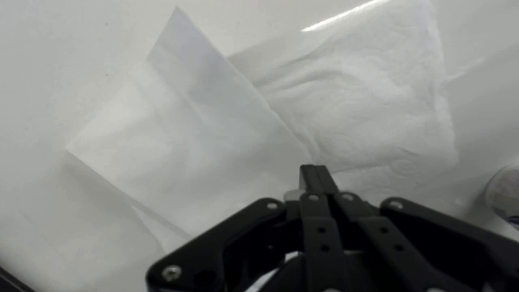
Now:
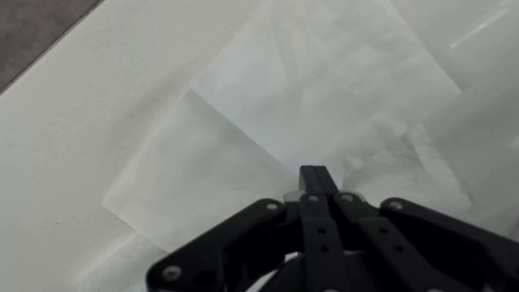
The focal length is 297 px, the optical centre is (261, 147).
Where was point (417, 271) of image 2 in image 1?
on the gripper
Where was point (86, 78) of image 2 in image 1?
out of view
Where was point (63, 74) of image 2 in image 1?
out of view
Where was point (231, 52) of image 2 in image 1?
out of view
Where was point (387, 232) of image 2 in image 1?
on the gripper
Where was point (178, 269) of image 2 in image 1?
on the gripper
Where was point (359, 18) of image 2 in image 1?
out of view
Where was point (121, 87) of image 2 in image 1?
out of view
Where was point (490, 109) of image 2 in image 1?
[494, 81]
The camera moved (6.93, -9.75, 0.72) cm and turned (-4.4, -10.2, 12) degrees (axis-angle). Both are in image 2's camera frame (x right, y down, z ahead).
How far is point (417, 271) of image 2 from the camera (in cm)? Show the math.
In image 1: it moves with the camera, so can't triangulate
Depth by eye ≈ 7.8 cm
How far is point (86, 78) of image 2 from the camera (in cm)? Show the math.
In image 1: out of view, so can't triangulate
Depth by eye ≈ 17.9 cm
